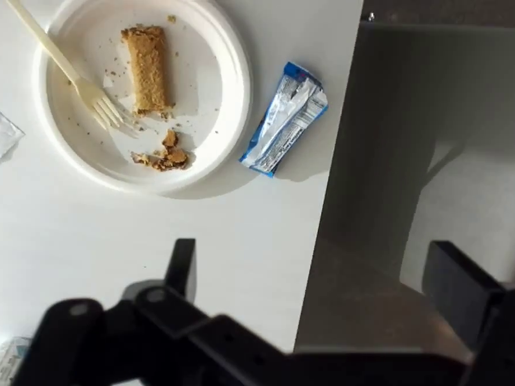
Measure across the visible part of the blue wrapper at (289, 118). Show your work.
True span ≈ 12.4 cm
Opposite edges: (263, 173), (311, 75)
Span in the image = √((311 - 263)² + (173 - 75)²) = 109 px
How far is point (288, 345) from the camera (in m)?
0.612
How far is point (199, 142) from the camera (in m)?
0.486
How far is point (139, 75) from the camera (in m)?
0.438
